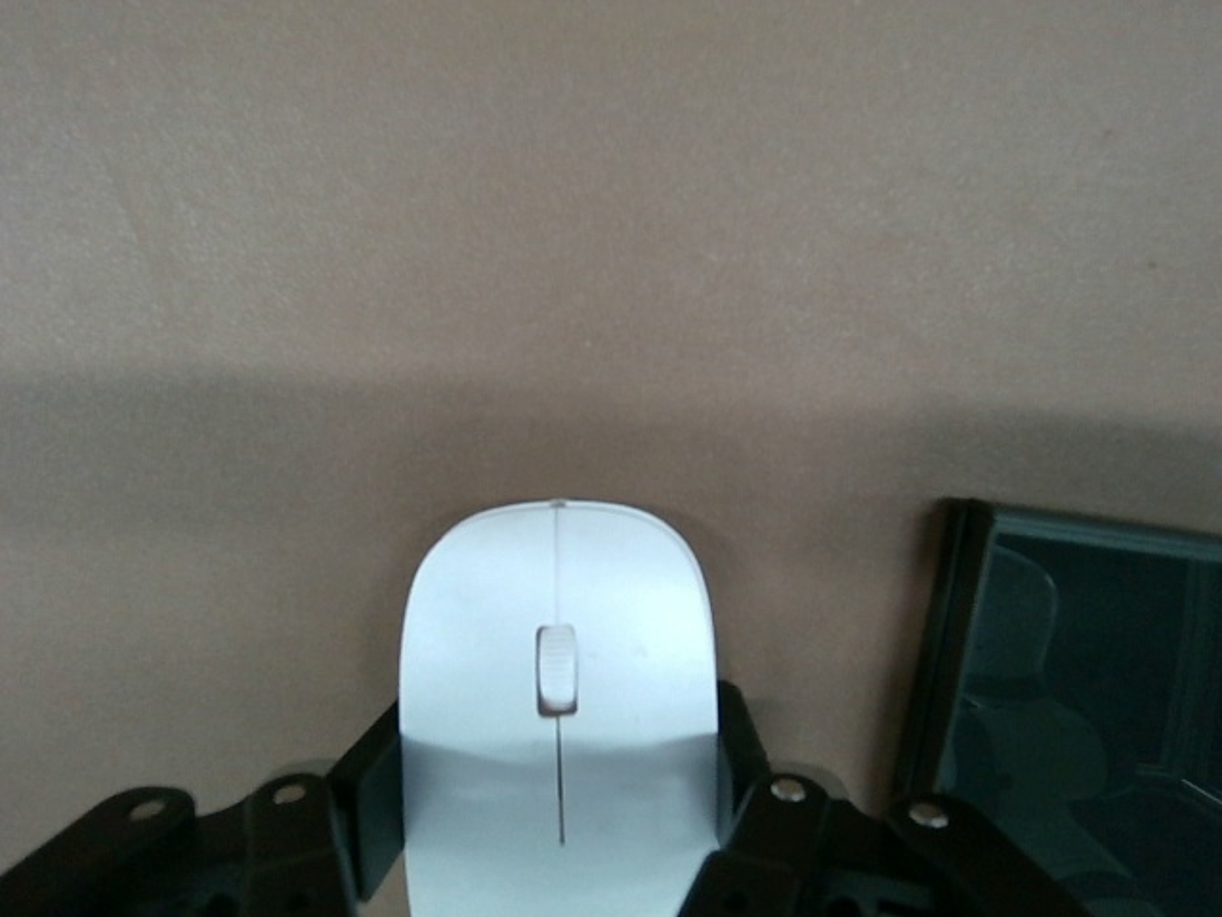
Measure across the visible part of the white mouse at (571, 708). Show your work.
Actual size ≈ 5.6 cm
Opposite edges: (400, 708), (715, 708)
Size in pixels = 715 - 400 = 315 px
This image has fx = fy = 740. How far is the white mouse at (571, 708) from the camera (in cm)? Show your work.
Depth = focal length * actual size / size in pixels = 740 * 5.6 / 315 = 13.2 cm
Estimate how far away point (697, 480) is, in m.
0.143
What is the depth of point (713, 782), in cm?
13.0
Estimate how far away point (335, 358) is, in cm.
13.8
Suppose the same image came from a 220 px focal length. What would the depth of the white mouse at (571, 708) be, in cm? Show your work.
Depth = focal length * actual size / size in pixels = 220 * 5.6 / 315 = 3.9 cm
